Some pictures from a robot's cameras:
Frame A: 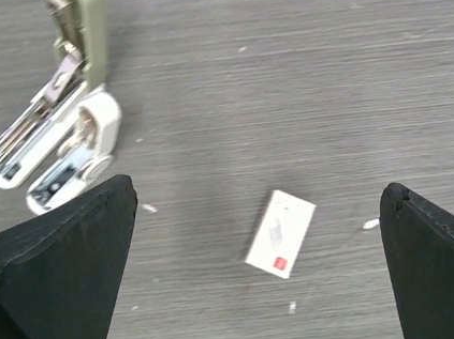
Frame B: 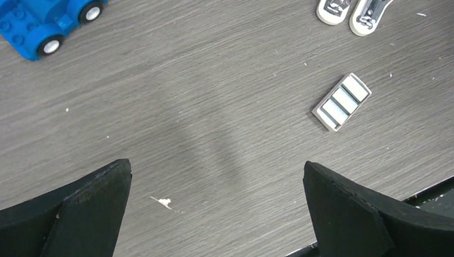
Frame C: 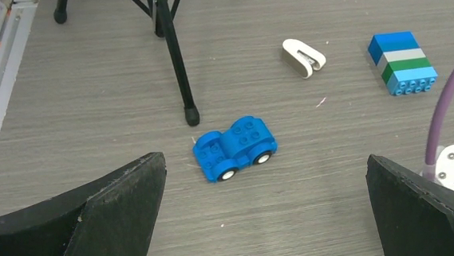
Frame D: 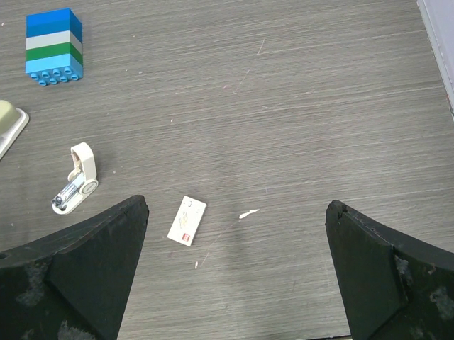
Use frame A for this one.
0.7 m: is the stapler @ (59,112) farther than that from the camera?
No

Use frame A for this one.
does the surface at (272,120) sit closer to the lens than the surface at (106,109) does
No

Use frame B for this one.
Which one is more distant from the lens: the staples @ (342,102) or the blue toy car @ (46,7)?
The staples

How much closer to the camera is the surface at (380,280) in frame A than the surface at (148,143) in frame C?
0.13 m

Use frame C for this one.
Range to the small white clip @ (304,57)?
0.50 m

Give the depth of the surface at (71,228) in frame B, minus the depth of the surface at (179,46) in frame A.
-0.26 m

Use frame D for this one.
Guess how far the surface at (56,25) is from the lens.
0.44 m

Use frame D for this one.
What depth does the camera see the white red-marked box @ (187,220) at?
0.37 m

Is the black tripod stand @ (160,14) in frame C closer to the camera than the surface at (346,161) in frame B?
No

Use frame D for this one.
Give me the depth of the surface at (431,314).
0.06 m

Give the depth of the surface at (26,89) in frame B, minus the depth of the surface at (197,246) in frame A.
-0.07 m

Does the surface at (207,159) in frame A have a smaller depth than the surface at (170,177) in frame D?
Yes

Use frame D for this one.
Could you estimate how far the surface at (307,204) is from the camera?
0.38 m

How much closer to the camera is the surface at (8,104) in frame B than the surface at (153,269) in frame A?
0.07 m

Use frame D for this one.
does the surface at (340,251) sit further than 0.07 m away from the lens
Yes

